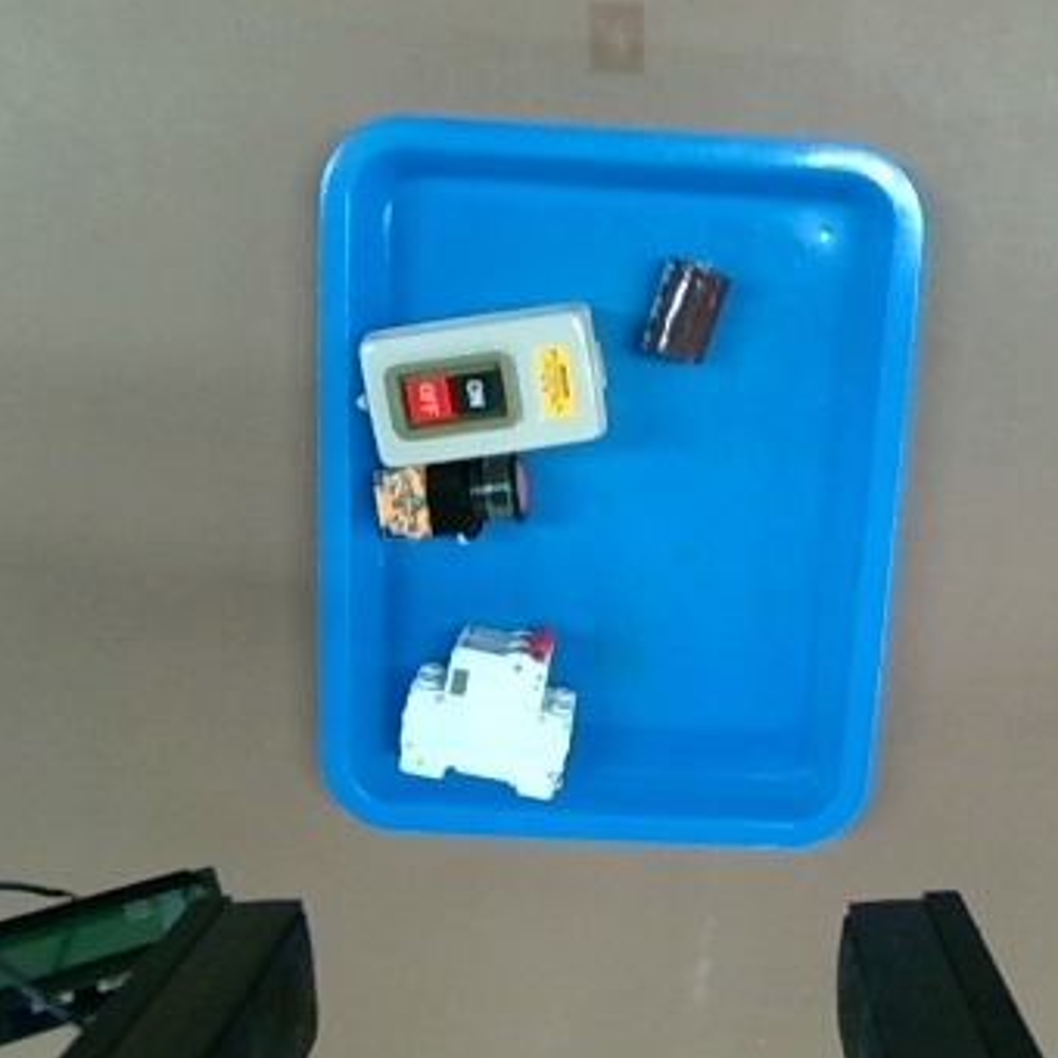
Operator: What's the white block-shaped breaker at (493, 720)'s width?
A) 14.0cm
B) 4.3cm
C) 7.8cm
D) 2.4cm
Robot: C
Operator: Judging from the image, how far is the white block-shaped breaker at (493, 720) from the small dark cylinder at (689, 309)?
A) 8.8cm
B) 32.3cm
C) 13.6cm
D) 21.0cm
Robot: D
